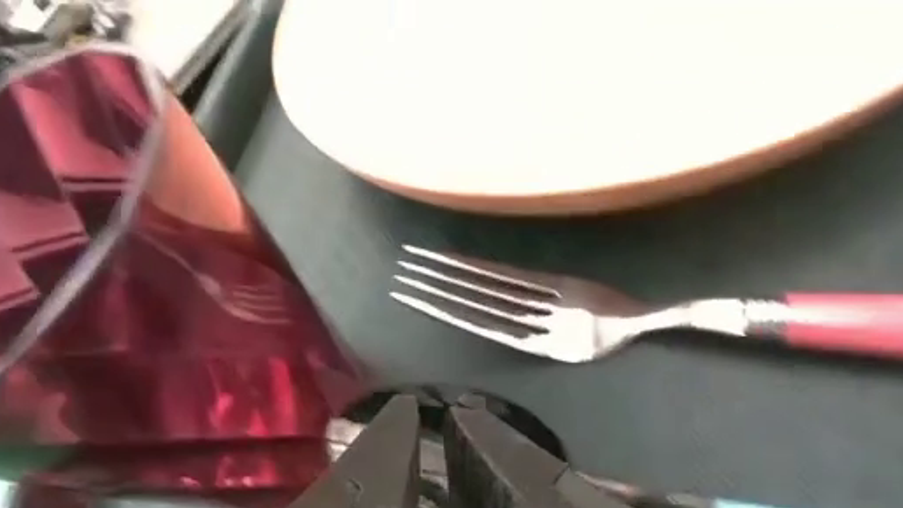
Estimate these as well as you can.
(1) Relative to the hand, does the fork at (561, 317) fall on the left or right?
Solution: right
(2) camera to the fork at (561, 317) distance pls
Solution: around 18.8 cm
